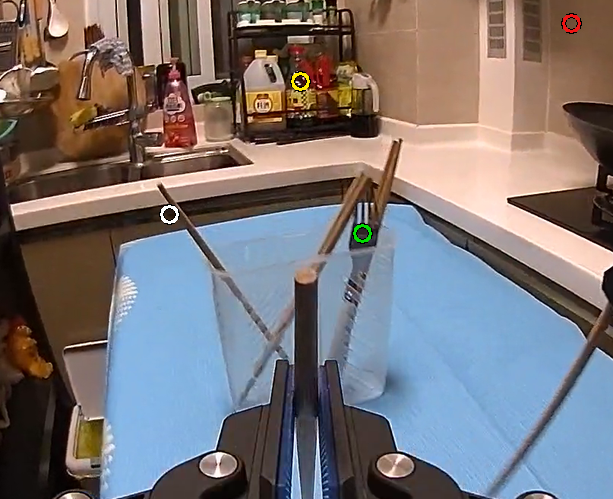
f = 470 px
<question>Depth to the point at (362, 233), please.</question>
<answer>37.2 centimeters</answer>
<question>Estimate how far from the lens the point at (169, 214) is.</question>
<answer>98.3 centimeters</answer>
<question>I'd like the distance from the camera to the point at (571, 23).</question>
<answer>101.2 centimeters</answer>
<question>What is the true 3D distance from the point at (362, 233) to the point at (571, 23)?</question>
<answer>110.7 centimeters</answer>
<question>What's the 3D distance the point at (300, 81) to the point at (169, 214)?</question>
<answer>66.5 centimeters</answer>
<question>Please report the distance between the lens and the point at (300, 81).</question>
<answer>139.3 centimeters</answer>
